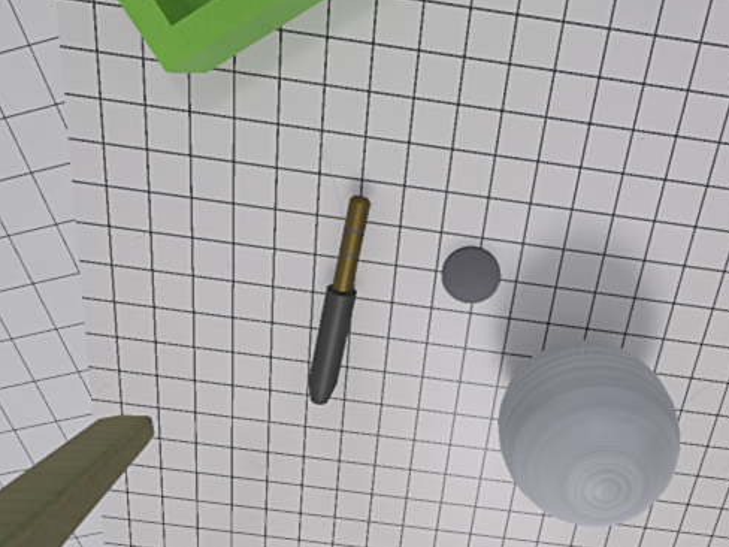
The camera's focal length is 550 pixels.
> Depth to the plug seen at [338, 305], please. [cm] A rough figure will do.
17 centimetres
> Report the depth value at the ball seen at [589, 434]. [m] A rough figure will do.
0.13 metres
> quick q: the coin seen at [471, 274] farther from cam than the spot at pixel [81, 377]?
no
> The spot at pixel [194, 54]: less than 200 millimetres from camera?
yes
